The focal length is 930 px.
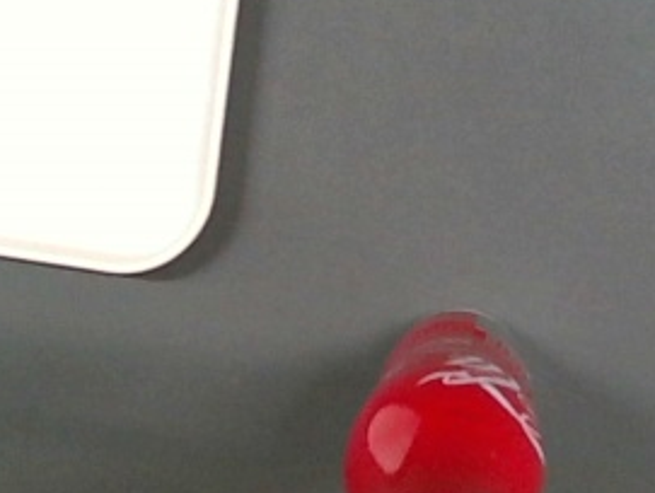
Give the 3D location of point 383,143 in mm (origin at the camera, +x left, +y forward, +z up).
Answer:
(-21, 342, 38)

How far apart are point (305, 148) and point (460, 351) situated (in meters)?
0.111

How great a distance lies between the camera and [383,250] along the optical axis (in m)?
0.346

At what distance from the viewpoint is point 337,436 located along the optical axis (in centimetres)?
35.4

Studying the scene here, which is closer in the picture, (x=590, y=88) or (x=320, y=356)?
(x=590, y=88)

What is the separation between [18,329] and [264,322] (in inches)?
3.75

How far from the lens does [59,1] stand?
1.163 ft

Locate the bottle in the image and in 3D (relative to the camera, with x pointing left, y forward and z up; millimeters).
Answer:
(438, 489), at (-24, 196, -51)

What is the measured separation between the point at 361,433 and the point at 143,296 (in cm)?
14.8

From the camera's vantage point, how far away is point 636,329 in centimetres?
33.4

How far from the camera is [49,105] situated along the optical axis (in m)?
0.358

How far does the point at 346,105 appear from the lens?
0.343 m

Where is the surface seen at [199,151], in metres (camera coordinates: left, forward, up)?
(0.046, 0.350, 0.035)

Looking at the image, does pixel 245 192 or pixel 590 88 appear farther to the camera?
pixel 245 192

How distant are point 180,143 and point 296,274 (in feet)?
0.211

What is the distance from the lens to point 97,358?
365 millimetres

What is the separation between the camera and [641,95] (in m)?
0.326
